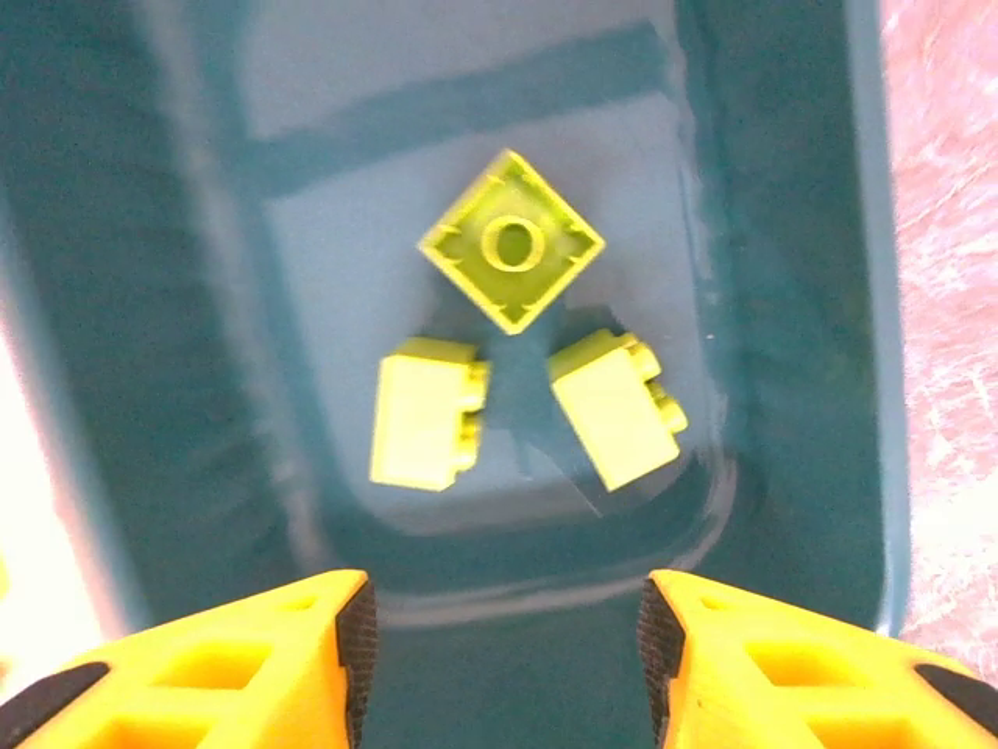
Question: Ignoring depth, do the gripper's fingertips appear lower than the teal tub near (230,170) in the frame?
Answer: Yes.

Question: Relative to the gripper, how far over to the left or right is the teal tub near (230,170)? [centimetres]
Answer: left by 7.7

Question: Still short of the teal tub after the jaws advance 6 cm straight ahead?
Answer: Yes.

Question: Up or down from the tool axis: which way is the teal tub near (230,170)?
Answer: up

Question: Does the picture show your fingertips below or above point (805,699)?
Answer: Above.

